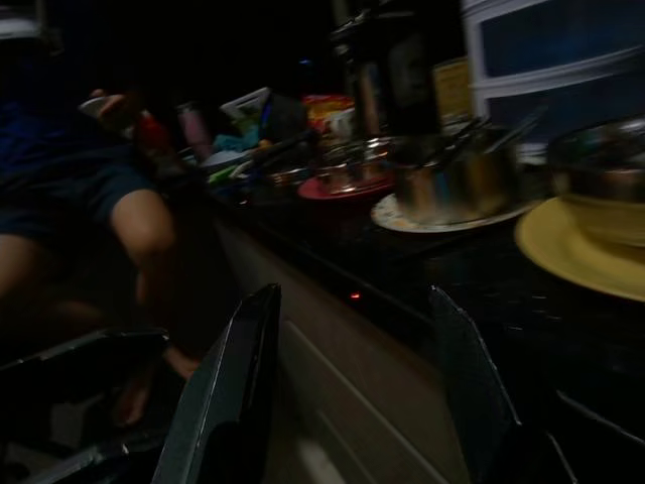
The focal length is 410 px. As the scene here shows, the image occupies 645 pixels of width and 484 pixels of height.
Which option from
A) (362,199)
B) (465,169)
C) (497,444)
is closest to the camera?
(497,444)

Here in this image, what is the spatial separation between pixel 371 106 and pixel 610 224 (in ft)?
1.981

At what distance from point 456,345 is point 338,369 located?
545 millimetres

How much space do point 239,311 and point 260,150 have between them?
970mm

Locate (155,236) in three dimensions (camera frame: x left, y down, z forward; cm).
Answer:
(37.2, 0.6, 90.6)

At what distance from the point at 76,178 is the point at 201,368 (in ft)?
3.424

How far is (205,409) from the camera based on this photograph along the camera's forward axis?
0.222ft

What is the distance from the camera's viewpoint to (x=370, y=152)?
61.8 centimetres

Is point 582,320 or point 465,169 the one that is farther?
point 465,169

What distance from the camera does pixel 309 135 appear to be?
3.445ft

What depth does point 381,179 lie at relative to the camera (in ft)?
1.879

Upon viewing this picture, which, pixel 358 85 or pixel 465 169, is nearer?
pixel 465 169

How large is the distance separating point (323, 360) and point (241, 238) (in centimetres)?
35.6

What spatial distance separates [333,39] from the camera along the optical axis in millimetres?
779

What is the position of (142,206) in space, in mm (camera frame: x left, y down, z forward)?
(411, -63, 929)

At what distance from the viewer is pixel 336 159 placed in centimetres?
61.7

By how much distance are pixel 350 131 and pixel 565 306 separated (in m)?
0.845

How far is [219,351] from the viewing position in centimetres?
8.0

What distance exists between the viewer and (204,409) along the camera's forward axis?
6.8 cm

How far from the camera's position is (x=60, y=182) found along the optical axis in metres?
0.928

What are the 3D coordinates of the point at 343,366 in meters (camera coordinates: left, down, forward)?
(-0.029, 0.188, 0.579)

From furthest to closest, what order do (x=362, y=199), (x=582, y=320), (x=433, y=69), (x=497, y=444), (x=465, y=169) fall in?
(x=433, y=69)
(x=362, y=199)
(x=465, y=169)
(x=582, y=320)
(x=497, y=444)

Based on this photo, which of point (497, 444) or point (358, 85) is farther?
point (358, 85)
